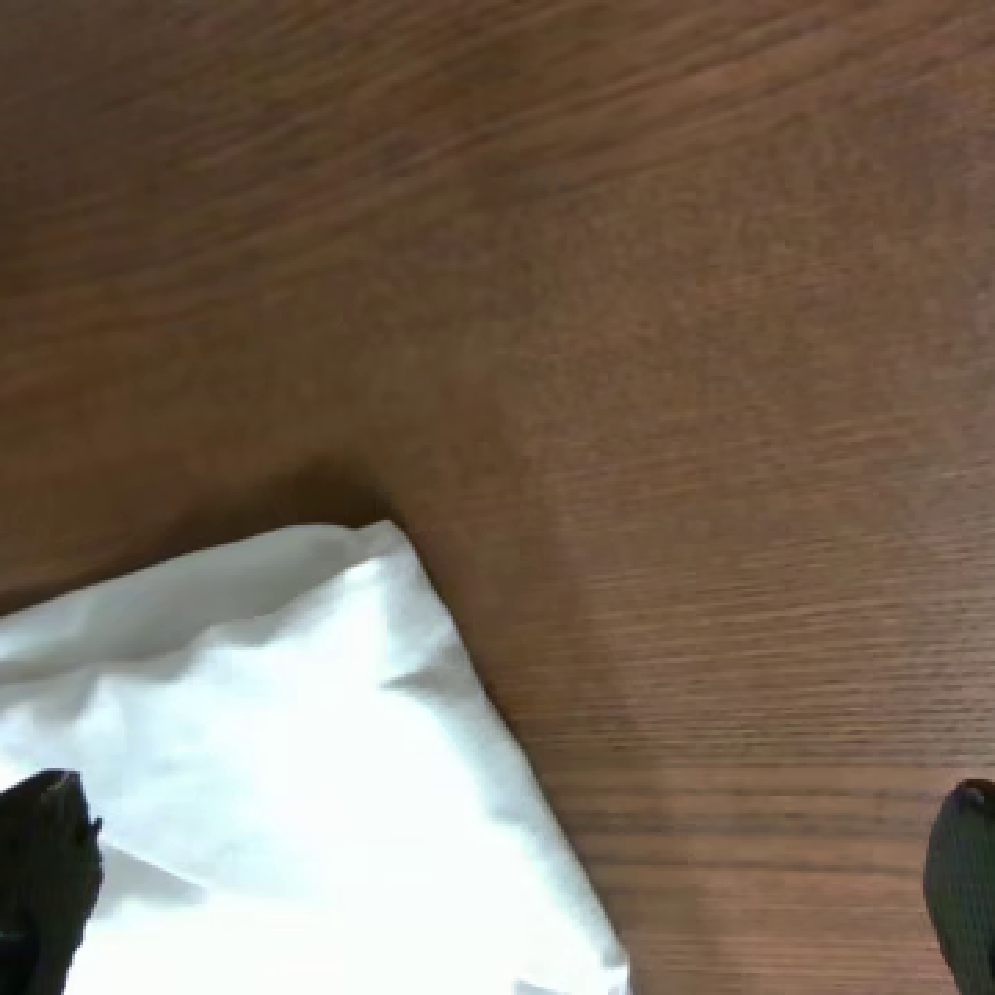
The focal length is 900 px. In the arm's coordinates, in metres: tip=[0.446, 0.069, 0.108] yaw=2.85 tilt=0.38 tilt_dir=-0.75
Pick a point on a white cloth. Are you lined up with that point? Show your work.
White cloth: pixel (338, 855)
Where the gripper would land: (690, 525)
Offset right in the image ≈ -0.097 m
Offset up in the image ≈ -0.112 m
Image right, in the arm's axes = (cos(yaw), sin(yaw)) = (cos(2.85), sin(2.85)) = (-0.958, 0.287)
Image up, in the arm's axes = (-sin(yaw), cos(yaw)) = (-0.287, -0.958)
Move = offset right × image right + offset up × image up = -0.097 × (-0.958, 0.287) + (-0.112) × (-0.287, -0.958) = (0.125, 0.079) m
Target = tip + move = (0.446, 0.069) + (0.125, 0.079) = (0.571, 0.148) m
Length of the move = √(0.125² + 0.079²) = 0.148 m
Lined up (within 0.02 m)? 0.148 ≥ 0.02, so no
